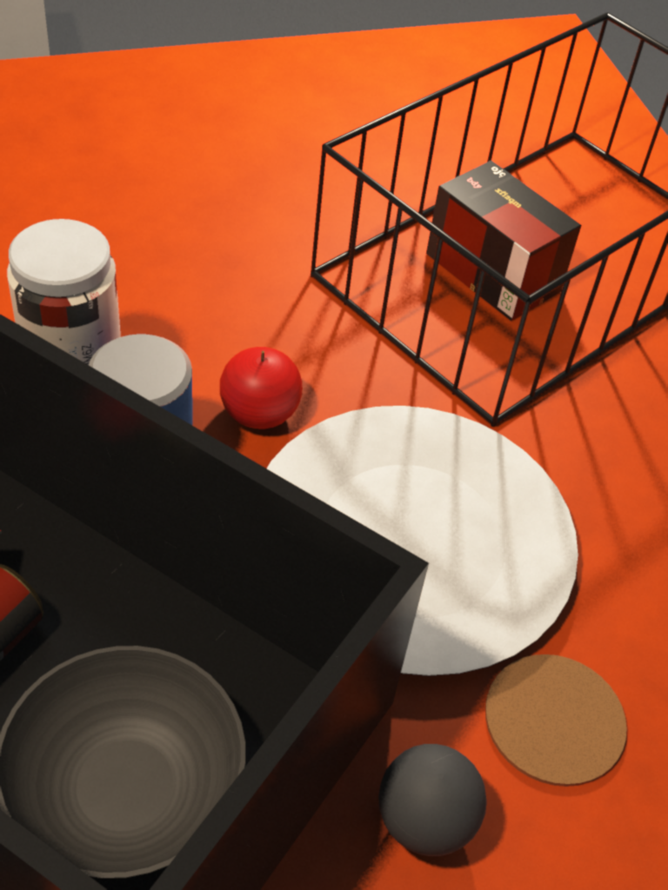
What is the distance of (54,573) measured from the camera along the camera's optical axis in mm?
848

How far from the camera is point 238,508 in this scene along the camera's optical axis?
0.736 meters

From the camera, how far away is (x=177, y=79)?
126.5cm

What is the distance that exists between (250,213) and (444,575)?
1.448ft

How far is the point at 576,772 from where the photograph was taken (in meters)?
0.781

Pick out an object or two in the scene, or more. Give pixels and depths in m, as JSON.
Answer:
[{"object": "coaster", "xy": [555, 720], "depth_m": 0.805}, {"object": "box", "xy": [503, 235], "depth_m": 1.018}]

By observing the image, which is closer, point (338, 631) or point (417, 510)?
point (338, 631)

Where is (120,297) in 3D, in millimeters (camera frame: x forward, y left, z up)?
(1041, 189, 130)

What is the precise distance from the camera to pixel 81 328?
86.3cm

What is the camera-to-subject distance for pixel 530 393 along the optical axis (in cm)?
99.4

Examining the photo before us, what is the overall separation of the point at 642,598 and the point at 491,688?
148mm

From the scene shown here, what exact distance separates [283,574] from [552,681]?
0.700 ft

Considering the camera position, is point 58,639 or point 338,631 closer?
point 338,631

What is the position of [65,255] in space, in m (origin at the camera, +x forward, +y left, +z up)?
(0.848, 0.193, 0.137)

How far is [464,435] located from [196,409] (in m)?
0.219

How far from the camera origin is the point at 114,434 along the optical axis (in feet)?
2.516

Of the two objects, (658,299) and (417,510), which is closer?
(417,510)

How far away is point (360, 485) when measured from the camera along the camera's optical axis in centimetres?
92.2
